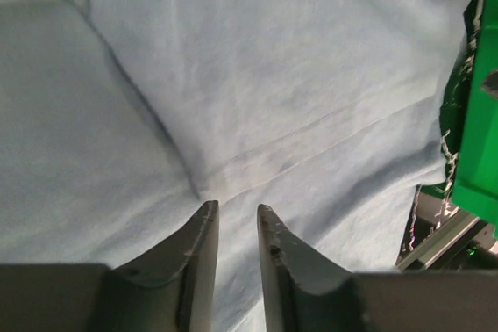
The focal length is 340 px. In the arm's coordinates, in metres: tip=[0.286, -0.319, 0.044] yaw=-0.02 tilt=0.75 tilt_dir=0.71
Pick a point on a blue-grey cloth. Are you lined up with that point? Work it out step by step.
Blue-grey cloth: pixel (138, 87)
Spot straight below the gripper: (204, 186)
Gap right in the picture ≈ -0.029 m
Gap up in the picture ≈ 0.051 m
Picture right, in the arm's axes = (cos(yaw), sin(yaw)) = (cos(-0.02), sin(-0.02)) = (1.000, -0.020)
Picture up, in the arm's axes = (-sin(yaw), cos(yaw)) = (0.020, 1.000)
Move = gap right × picture right + gap up × picture up = -0.029 × (1.000, -0.020) + 0.051 × (0.020, 1.000) = (-0.028, 0.052) m
Goal = tip + move = (0.286, -0.319) + (-0.028, 0.052) = (0.258, -0.267) m
Distance to move = √((-0.028)² + 0.052²) = 0.059 m
Lined up (within 0.02 m)? 0.059 ≥ 0.02, so no
